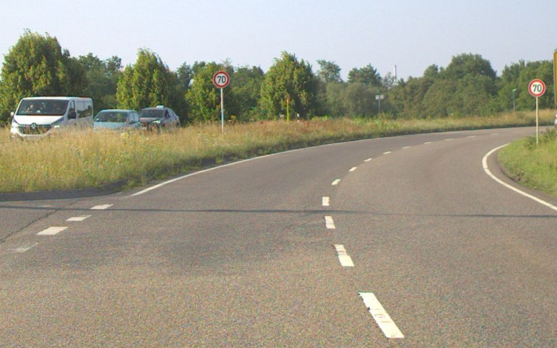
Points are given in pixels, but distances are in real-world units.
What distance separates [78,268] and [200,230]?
592 centimetres

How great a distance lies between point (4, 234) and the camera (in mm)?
22328

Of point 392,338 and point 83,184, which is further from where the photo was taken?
point 83,184

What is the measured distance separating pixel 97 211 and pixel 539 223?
257 inches

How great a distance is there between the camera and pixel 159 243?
68.7 feet

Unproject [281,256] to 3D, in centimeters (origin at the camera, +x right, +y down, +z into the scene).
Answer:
(3, 87, 1954)

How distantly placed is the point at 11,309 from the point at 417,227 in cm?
1126

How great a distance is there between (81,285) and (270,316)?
2713mm

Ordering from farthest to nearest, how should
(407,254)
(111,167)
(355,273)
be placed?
(111,167) → (407,254) → (355,273)

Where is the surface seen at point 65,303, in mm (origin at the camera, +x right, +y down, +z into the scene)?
(-1678, 1012, 14483)

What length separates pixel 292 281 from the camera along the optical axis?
16588mm

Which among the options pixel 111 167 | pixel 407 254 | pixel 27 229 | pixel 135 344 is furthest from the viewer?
pixel 111 167

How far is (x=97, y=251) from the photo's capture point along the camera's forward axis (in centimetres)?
1975

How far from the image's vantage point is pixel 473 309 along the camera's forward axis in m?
14.6

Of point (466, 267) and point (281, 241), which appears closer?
point (466, 267)

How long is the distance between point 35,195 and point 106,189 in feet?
8.99

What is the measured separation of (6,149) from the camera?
35.1m

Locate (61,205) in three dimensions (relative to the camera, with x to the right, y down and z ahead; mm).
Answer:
(-3380, 496, 28605)

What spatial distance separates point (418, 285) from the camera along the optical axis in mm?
16495

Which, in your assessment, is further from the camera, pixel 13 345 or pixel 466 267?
pixel 466 267

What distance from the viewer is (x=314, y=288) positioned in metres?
15.9

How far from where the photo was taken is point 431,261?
62.8ft

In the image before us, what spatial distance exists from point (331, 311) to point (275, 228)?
9.95 meters
